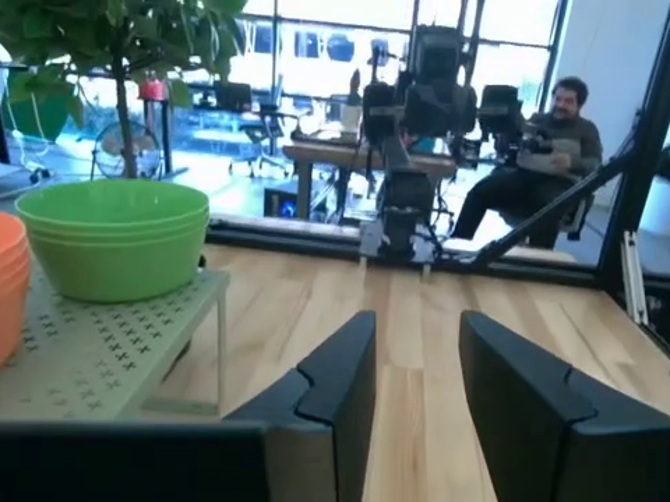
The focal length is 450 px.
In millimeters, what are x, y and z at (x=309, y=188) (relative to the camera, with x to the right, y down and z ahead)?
(-124, -310, 2292)

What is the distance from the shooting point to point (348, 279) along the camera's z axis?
2.356 feet

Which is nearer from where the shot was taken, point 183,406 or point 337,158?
point 183,406

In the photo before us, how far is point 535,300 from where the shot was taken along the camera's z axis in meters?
0.685

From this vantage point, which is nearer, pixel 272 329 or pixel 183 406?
pixel 183 406

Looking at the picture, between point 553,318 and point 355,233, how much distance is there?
1.333 feet

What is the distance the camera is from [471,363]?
0.093 m

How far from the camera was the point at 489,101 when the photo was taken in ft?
1.784

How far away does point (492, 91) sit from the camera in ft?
1.777

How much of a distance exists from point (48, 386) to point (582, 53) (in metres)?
4.596

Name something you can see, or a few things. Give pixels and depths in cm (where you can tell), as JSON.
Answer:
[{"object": "pale plank table", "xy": [307, 285], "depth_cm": 68.6}, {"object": "person", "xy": [560, 133]}]

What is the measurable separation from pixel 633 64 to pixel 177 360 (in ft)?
14.685

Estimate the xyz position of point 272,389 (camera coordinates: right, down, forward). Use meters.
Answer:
(-0.009, 0.021, 0.069)

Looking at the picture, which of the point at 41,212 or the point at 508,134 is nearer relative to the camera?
the point at 41,212

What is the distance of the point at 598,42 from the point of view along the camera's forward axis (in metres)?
3.694

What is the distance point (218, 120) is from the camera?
15.802 feet

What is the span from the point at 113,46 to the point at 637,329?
708 millimetres

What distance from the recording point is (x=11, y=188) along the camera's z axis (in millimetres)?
4060
